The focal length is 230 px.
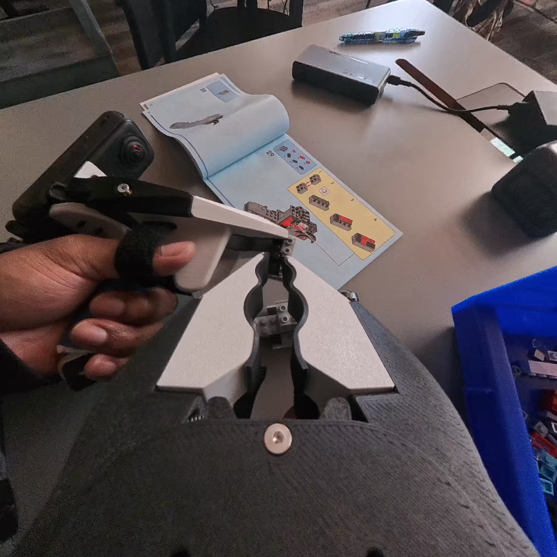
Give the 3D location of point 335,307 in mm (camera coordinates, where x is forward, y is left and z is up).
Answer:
(94, -23, -12)

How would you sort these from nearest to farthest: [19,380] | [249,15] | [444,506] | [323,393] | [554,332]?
[444,506], [323,393], [19,380], [554,332], [249,15]

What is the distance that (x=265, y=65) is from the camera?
1.192 feet

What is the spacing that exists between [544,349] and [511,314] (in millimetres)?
65

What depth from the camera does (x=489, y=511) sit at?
45 mm

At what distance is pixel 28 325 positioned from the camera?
126 millimetres

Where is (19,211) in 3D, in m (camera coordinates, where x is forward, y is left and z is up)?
(0.155, 0.171, 0.045)

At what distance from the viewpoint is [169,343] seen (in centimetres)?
7.6

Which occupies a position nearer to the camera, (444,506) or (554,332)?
(444,506)

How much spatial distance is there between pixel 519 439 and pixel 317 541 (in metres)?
0.174

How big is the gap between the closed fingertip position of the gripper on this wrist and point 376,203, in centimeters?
17.4

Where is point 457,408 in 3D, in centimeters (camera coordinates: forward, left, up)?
(18.8, -14.4, -10.5)

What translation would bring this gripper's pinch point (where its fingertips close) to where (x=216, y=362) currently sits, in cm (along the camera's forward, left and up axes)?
(-8.2, 1.7, -4.0)

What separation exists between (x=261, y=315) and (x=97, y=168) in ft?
0.567

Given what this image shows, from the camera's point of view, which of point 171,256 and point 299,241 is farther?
point 299,241

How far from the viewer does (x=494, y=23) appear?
42.46 inches

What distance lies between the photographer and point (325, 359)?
7.3cm

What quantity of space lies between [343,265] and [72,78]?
1811 millimetres

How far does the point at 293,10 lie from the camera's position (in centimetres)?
119.6

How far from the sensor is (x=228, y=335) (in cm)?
8.0

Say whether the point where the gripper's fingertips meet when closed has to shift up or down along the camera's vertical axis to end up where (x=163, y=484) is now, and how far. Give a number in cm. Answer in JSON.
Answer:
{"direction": "down", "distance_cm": 5.3}

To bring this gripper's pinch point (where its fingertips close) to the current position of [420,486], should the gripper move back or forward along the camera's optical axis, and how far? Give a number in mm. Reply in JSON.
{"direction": "back", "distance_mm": 108}

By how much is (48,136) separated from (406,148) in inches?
18.19

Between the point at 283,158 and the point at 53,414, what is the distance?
1.090 ft

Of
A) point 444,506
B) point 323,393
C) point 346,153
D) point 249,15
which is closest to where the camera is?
point 444,506

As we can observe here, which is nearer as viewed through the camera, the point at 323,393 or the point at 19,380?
the point at 323,393

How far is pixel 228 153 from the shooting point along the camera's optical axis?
0.266 meters
